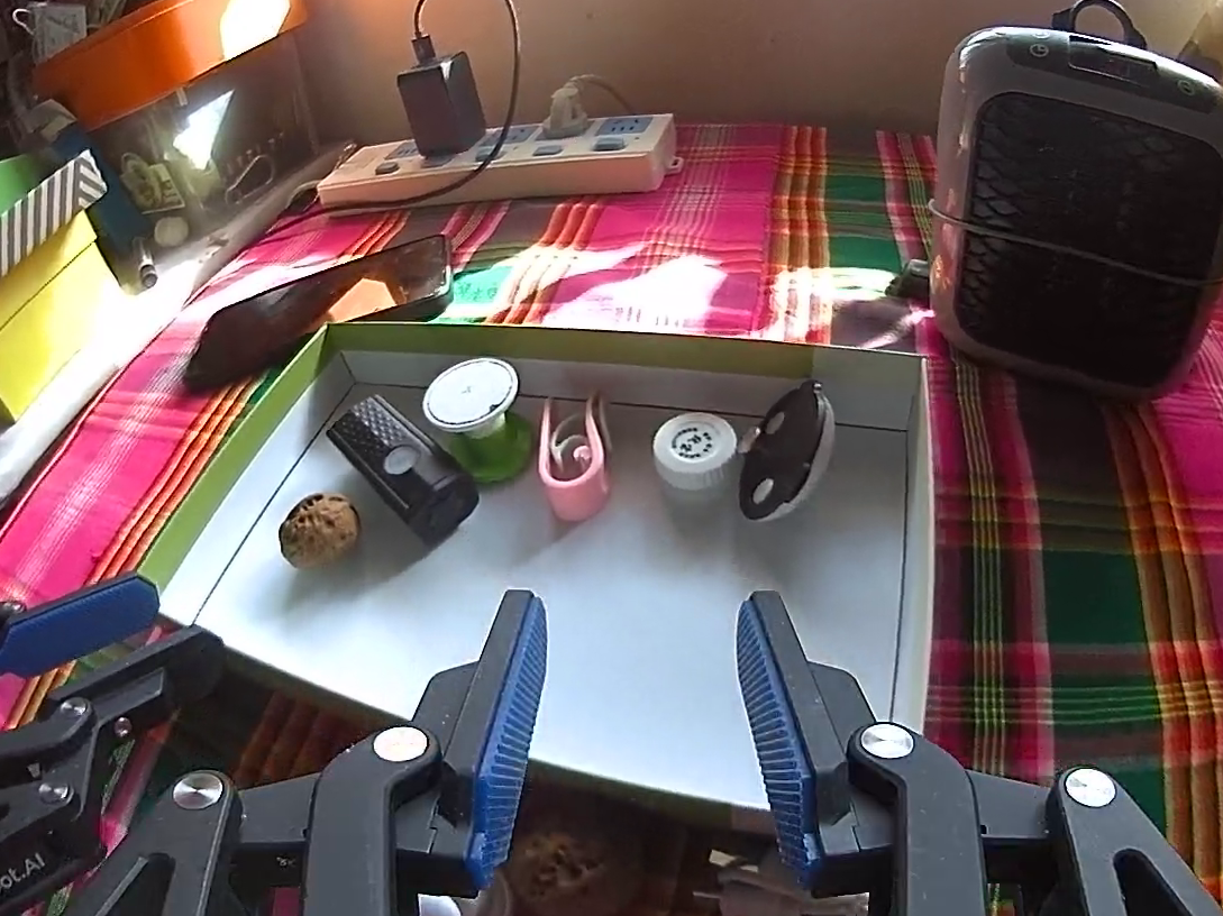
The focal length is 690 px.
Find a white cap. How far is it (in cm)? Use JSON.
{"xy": [693, 447], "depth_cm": 21.6}
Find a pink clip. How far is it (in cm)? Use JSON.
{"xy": [574, 447], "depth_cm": 23.3}
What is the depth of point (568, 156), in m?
0.394
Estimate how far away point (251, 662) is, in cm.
16.6
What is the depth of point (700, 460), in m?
0.212
